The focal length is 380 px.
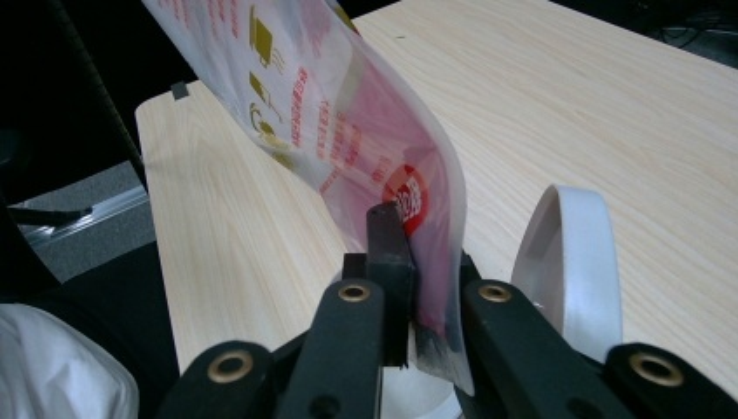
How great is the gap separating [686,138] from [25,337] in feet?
2.01

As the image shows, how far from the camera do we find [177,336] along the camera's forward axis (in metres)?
0.29

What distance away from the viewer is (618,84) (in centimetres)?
40.7

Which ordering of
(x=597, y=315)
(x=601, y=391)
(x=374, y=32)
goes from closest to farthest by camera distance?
1. (x=601, y=391)
2. (x=597, y=315)
3. (x=374, y=32)

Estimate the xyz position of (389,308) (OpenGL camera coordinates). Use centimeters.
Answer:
(0.5, -2.2, -8.3)

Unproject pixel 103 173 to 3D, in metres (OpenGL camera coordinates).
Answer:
(-0.999, 0.135, -1.418)

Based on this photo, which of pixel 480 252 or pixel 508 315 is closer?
pixel 508 315

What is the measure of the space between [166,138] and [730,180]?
57.5cm

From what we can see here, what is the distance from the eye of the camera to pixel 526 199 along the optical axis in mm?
327

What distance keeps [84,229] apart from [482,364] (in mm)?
1540

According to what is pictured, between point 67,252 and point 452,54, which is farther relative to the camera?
point 67,252

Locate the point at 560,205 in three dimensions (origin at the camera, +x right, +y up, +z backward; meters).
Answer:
(0.053, 0.001, -0.105)

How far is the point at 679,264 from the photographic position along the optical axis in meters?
0.27

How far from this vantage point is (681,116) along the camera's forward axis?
1.192 feet

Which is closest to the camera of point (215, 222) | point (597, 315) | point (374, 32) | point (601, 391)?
point (601, 391)

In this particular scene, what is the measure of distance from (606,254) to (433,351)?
1.94 inches

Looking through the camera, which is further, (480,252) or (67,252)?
(67,252)

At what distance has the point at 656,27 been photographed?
4.732ft

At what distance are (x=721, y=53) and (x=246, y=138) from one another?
1775mm

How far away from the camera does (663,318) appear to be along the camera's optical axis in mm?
248

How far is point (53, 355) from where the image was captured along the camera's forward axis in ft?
1.04

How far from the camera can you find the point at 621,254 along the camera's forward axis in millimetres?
282

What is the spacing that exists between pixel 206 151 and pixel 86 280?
0.672 ft
